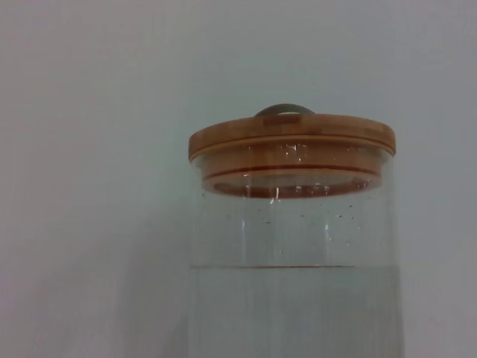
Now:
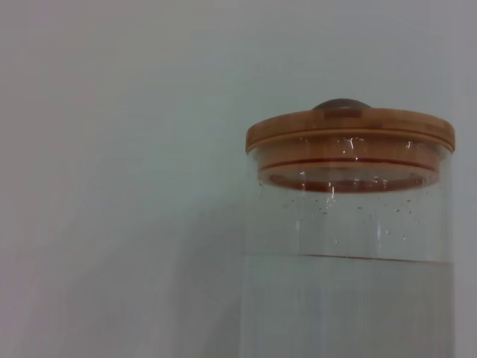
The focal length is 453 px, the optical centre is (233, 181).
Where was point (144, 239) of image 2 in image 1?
[88, 254]
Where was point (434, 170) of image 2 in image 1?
[376, 174]
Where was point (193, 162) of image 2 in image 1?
[138, 172]
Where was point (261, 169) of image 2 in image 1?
[205, 178]
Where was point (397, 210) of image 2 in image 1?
[341, 216]
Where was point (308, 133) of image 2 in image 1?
[248, 140]
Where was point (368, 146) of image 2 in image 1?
[309, 152]
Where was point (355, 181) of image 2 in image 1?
[297, 189]
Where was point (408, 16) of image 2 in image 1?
[351, 20]
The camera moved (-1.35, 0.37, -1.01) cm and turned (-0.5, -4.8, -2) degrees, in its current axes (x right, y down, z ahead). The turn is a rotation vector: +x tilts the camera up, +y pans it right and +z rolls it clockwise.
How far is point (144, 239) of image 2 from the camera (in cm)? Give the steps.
Match in image 1: (88, 254)
Lens distortion: small
Corrected for the turn = (88, 254) rotated by (0.5, 4.8, 2) degrees = (127, 244)
Disparity in x = 127 - 144 = -17 px
Pixels from centre = 127 - 233 = -106 px
Depth = (focal length * move right - pixels from centre * move ahead) / disparity = (453 * (-1.35) - (-106) * (-1.01)) / (-17) = (-611.55 - 107.06) / (-17) = -718.61 / (-17) = 42.3 cm
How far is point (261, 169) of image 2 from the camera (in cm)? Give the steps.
Match in image 1: (205, 178)
Lens distortion: small
Corrected for the turn = (205, 178) rotated by (0.5, 4.8, 2) degrees = (243, 174)
Disparity in x = 243 - 261 = -18 px
Pixels from centre = 243 - 233 = 10 px
Depth = (focal length * move right - pixels from centre * move ahead) / disparity = (453 * (-1.35) - 10 * (-1.01)) / (-18) = (-611.55 - (-10.1)) / (-18) = -601.45 / (-18) = 33.4 cm
